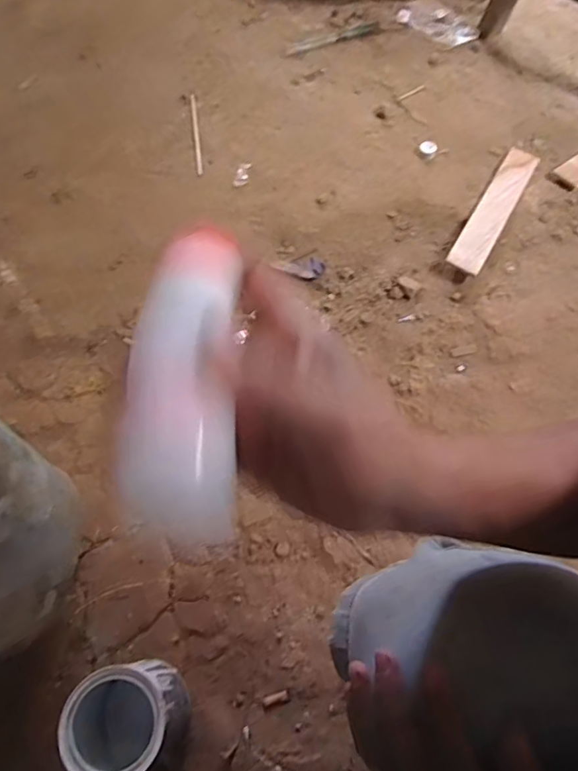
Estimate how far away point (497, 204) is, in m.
0.980
